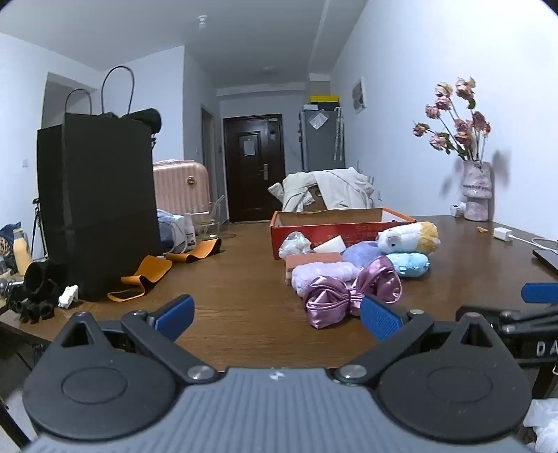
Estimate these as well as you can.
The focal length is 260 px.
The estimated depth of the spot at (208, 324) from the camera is 31.1 centimeters.
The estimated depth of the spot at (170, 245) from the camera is 68.2 centimeters.
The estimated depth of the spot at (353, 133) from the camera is 275.0 centimeters.
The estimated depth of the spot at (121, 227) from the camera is 44.2 centimeters.
